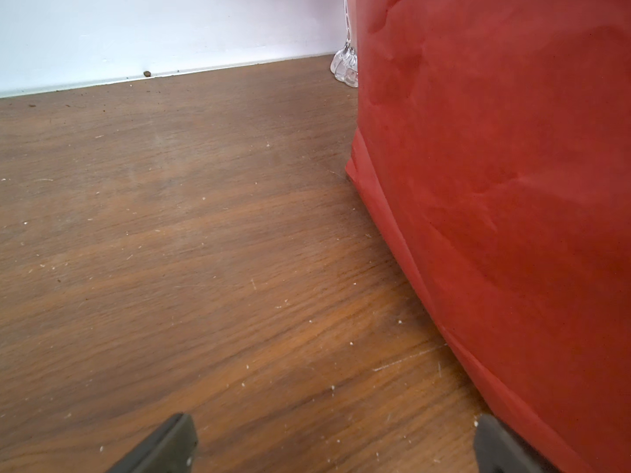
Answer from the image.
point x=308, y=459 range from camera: 15 cm
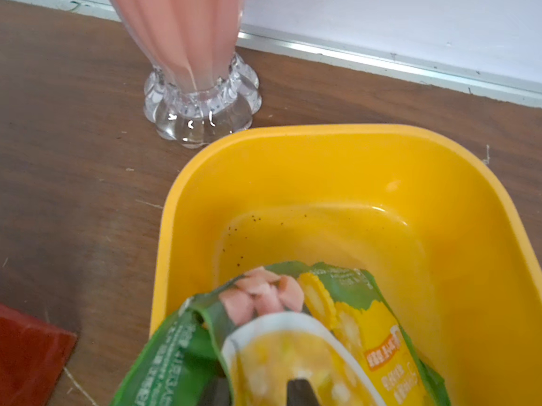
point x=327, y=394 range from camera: 10 cm
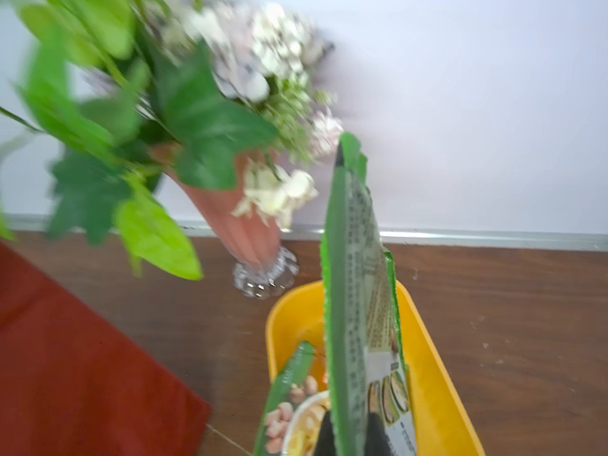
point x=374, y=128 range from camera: 41 cm
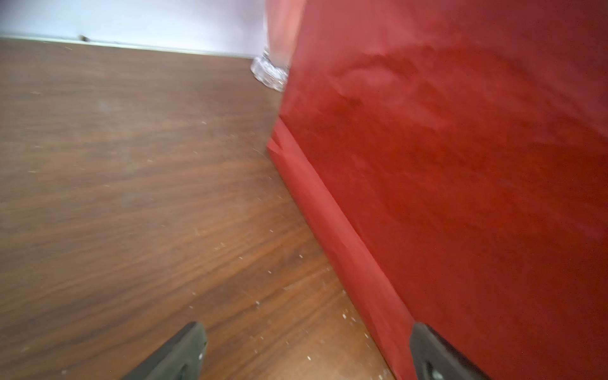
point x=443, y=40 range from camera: 11 cm
